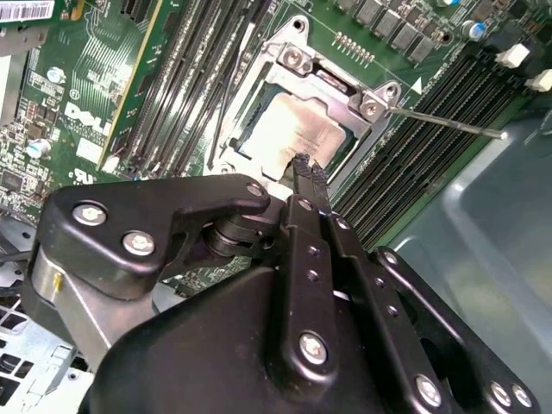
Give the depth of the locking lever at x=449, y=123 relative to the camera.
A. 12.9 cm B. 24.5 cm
A
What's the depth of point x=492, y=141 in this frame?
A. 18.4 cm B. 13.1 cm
A
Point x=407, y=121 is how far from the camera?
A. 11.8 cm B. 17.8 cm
B
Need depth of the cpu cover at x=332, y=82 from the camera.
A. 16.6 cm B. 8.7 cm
A
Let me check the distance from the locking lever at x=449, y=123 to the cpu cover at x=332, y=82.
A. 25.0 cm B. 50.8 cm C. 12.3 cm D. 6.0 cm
D
